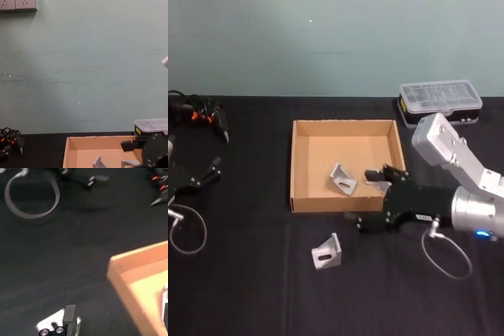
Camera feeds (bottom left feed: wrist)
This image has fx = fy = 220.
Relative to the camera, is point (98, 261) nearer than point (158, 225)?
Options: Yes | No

Yes

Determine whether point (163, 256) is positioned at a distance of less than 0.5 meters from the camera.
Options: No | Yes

Yes

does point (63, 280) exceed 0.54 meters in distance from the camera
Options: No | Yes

No

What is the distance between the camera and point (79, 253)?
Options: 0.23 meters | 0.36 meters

0.36 meters

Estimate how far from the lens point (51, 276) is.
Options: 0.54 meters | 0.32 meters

0.32 meters

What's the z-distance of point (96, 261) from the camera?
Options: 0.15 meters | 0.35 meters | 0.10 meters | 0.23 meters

0.35 meters

